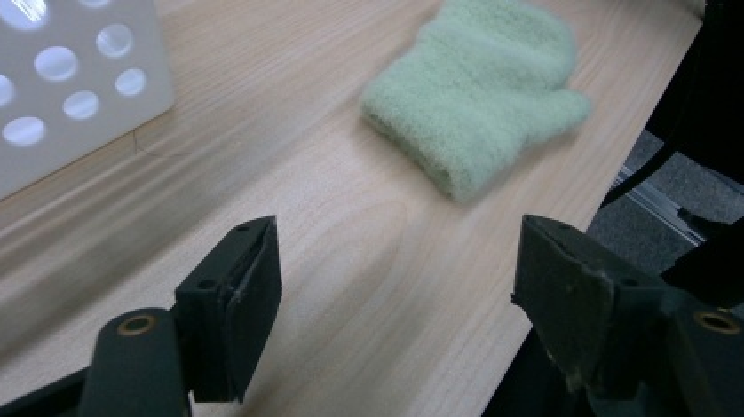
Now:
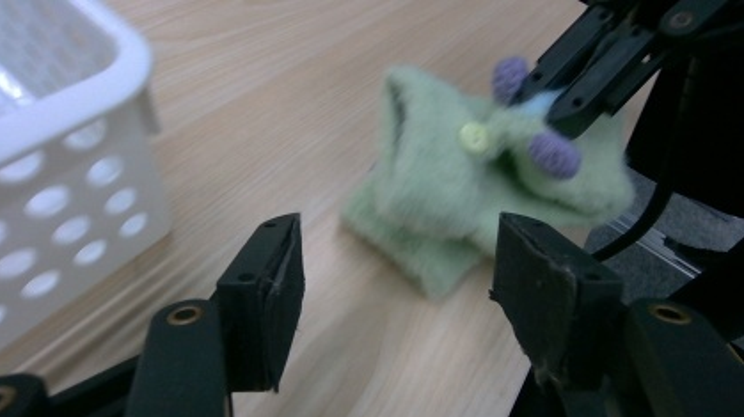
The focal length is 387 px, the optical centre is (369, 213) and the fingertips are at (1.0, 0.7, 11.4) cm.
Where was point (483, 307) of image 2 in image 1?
[512, 215]
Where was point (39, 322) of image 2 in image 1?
[29, 183]
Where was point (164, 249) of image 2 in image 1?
[165, 125]
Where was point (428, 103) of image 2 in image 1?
out of view
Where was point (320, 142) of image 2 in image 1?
[341, 35]
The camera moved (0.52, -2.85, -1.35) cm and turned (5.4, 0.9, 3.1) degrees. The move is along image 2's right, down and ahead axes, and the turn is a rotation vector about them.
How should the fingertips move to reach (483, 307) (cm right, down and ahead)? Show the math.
Same point in image 1: (512, 215)
Lens distortion: small
Without the rotation = (512, 215) rotated by (-5.4, -0.9, -3.1) degrees = (507, 244)
Disparity in y = 244 − 307 = -63 px
Pixels from centre = 244 − 213 = 31 px
Depth = (focal length × move down − pixels from centre × move ahead) ÷ disparity = (387 × (-2.85) − 31 × (-1.35)) ÷ (-63) = (-1102.95 − (-41.85)) ÷ (-63) = -1061.1 ÷ (-63) = 16.8 cm
Right of the camera = (x − centre x) × depth ÷ focal length = (483 − 369) × 16.8 ÷ 387 = 4.9 cm
Down from the camera = (y − centre y) × depth ÷ focal length = (307 − 213) × 16.8 ÷ 387 = 4.1 cm
Offset = (right, down, depth) − fingertips = (4.9, 4.1, 16.8) − (1.0, 0.7, 11.4) = (3.9, 3.4, 5.4) cm
Is that point where the fingertips would close? no
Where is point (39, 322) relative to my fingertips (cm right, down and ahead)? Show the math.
Same point in image 1: (29, 183)
Lens distortion: small
Without the rotation = (29, 183) rotated by (-5.4, -0.9, -3.1) degrees = (18, 238)
Disparity in y = 238 − 322 = -84 px
Pixels from centre = 238 − 213 = 25 px
Depth = (focal length × move down − pixels from centre × move ahead) ÷ disparity = (387 × (-2.85) − 25 × (-1.35)) ÷ (-84) = (-1102.95 − (-33.75)) ÷ (-84) = -1069.2 ÷ (-84) = 12.7 cm
Right of the camera = (x − centre x) × depth ÷ focal length = (39 − 369) × 12.7 ÷ 387 = -10.8 cm
Down from the camera = (y − centre y) × depth ÷ focal length = (322 − 213) × 12.7 ÷ 387 = 3.6 cm
Offset = (right, down, depth) − fingertips = (-10.8, 3.6, 12.7) − (1.0, 0.7, 11.4) = (-11.8, 2.9, 1.3) cm
Is that point where the fingertips would close? no
